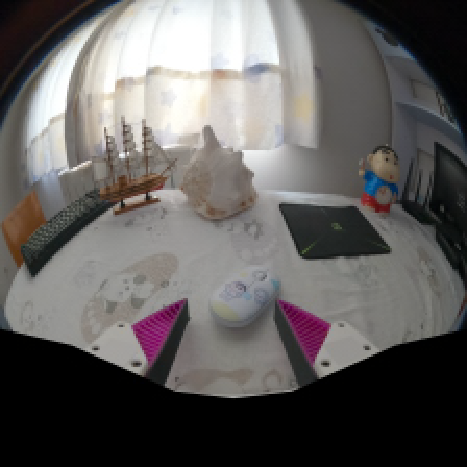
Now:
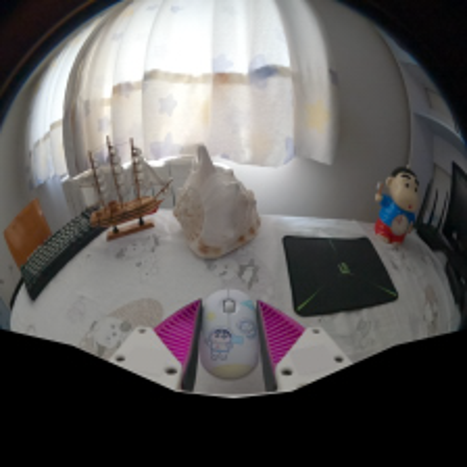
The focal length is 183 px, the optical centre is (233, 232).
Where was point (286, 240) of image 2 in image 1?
[282, 207]
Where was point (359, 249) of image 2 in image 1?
[349, 214]
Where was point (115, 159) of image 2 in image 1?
[128, 136]
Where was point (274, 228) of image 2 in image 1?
[270, 198]
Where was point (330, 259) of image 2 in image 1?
[323, 220]
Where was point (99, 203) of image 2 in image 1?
[109, 178]
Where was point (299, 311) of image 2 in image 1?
[303, 255]
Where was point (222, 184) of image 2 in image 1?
[226, 154]
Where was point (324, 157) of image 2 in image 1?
[310, 142]
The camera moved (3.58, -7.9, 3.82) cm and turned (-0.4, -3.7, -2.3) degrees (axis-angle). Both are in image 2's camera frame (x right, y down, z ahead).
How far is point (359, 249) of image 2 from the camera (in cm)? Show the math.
Match in image 1: (349, 214)
Lens distortion: too large to triangulate
Estimated depth ≈ 36.0 cm
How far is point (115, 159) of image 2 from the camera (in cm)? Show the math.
Match in image 1: (128, 136)
Lens distortion: too large to triangulate
Estimated depth ≈ 29.6 cm
